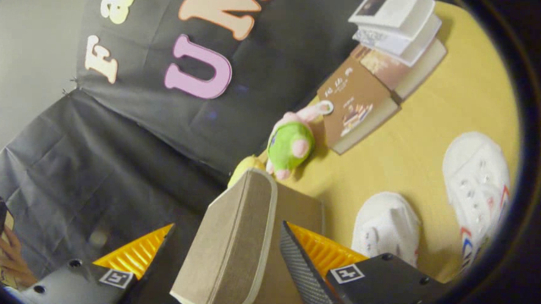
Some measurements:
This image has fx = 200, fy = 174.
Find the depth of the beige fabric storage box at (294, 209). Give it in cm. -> 30.0 cm
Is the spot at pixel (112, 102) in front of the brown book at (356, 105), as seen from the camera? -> no
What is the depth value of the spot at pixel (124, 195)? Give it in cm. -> 70.7 cm
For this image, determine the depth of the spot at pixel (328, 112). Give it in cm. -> 46.8 cm
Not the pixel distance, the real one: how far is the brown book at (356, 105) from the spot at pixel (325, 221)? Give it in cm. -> 26.9 cm
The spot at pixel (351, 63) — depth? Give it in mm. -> 479 mm
